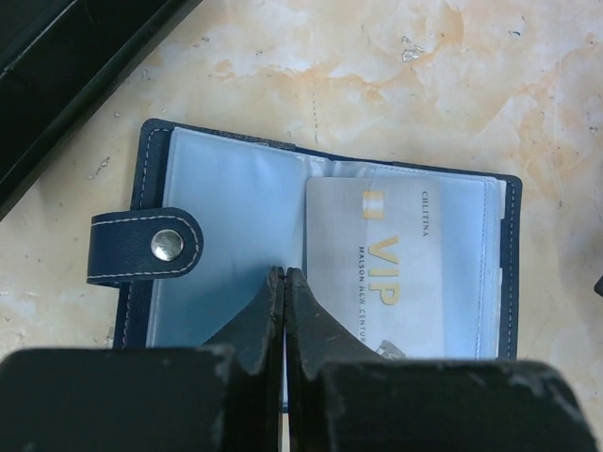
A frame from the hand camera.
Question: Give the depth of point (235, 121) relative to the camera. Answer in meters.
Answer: 0.163

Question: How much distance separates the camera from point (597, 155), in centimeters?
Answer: 20.5

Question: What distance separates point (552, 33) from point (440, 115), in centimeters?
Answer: 7.8

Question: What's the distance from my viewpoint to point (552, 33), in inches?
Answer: 8.0

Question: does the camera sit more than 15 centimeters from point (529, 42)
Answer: Yes

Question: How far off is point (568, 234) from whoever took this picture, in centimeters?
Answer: 19.8

